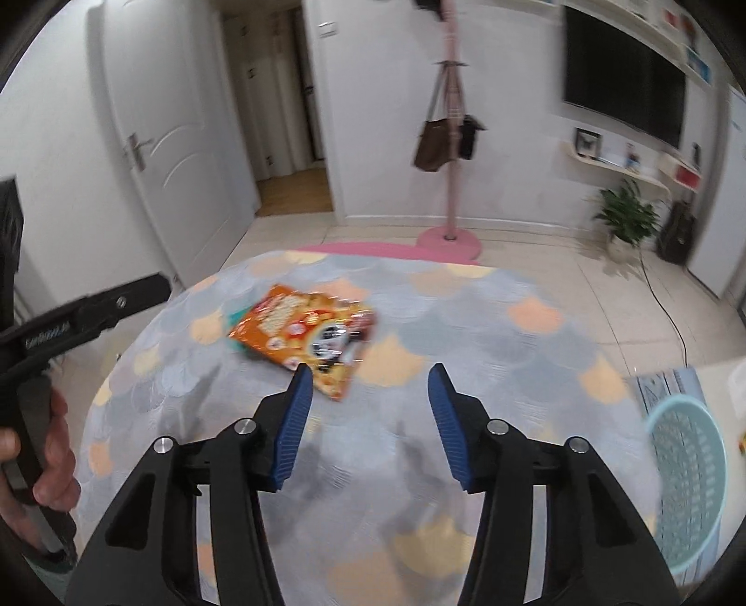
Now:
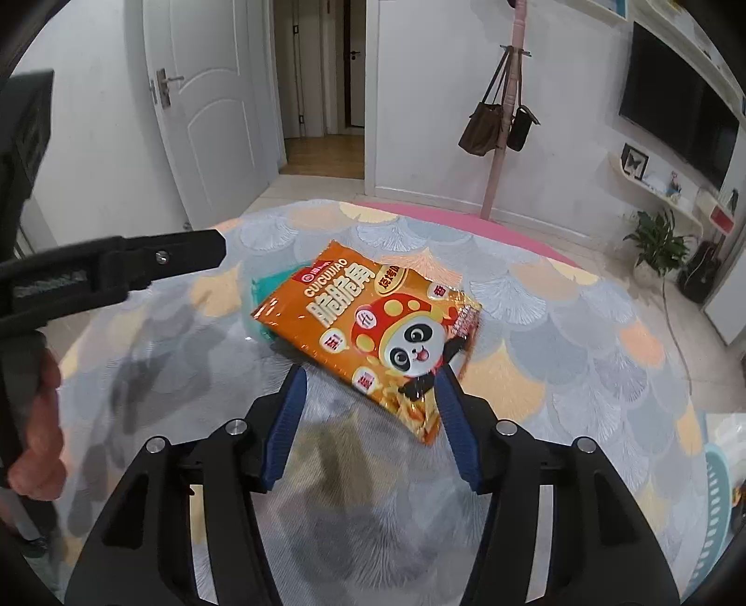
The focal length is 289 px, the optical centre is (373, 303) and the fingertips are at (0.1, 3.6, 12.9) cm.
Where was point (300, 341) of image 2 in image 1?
[257, 346]
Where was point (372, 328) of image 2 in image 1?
[299, 333]
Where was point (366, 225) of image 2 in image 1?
[303, 266]
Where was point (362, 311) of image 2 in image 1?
[293, 324]
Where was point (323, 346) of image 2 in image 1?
[269, 347]
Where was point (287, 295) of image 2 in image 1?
[248, 321]
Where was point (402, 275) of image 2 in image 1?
[318, 298]
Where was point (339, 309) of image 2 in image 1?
[278, 325]
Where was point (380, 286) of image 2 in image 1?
[304, 307]
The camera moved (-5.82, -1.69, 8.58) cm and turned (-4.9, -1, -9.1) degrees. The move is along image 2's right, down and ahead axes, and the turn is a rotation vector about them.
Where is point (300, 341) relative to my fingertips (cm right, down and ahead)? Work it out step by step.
Match in image 1: (257, 346)
Lens distortion: too large to triangulate
Depth ≈ 13.6 cm
Right of the camera ≈ -3.6 cm
Down from the camera ≈ 1.8 cm
Offset = (right, down, depth) - fingertips = (-3.6, 1.8, 13.6) - (0.1, 3.6, 12.9) = (-3.7, -1.8, 0.7) cm
Between the fingers? maybe
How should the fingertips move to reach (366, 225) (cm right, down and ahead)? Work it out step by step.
Match in image 1: (303, 266)
Lens distortion: small
Corrected for the turn = (303, 266) rotated by (4.9, 1, 9.1) degrees = (316, 230)
Disparity in x = 316 - 366 = -50 px
Pixels from centre = 316 - 373 = -57 px
Depth = (focal length × move right - pixels from centre × move ahead) / disparity = (289 × (-5.82) - (-57) × 8.58) / (-50) = (-1681.98 - (-489.06)) / (-50) = -1192.92 / (-50) = 23.9 cm
Right of the camera ≈ -0.6 cm
Down from the camera ≈ -6.6 cm
Offset = (right, down, depth) - fingertips = (-0.6, -6.6, 23.9) - (0.1, 3.6, 12.9) = (-0.7, -10.2, 11.0) cm
Between the fingers? no
